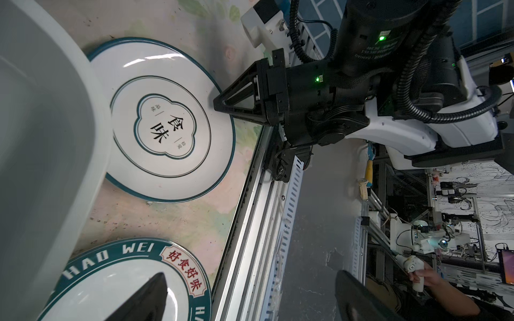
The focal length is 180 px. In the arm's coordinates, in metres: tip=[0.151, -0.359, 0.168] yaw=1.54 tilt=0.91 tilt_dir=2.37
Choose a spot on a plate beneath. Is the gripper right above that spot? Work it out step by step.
Plate beneath: pixel (172, 152)
Where the gripper would land: (163, 242)
Gap right in the image ≈ 0.008 m
Gap up in the image ≈ 0.100 m
Image right, in the arm's axes = (cos(yaw), sin(yaw)) = (cos(1.54), sin(1.54)) = (0.031, 1.000)
Image up, in the arm's axes = (-sin(yaw), cos(yaw)) = (-1.000, 0.031)
Move = gap right × image right + gap up × image up = 0.008 × (0.031, 1.000) + 0.100 × (-1.000, 0.031) = (-0.100, 0.011) m
New position = tip + move = (0.151, -0.359) + (-0.100, 0.011) = (0.051, -0.348) m
Length of the move = √((-0.100)² + 0.011²) = 0.101 m
Lined up (within 0.02 m)? 0.101 ≥ 0.02, so no
